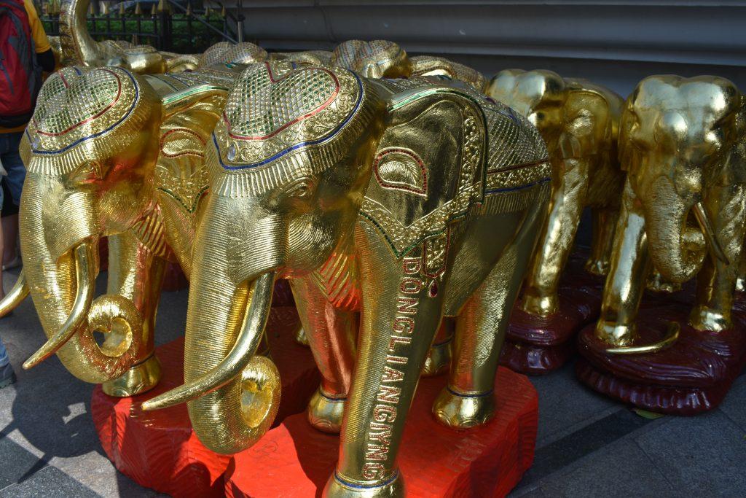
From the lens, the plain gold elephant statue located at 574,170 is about 325 cm away.
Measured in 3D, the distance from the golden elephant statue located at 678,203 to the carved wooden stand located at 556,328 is 54 cm.
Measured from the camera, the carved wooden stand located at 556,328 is 327 cm away.
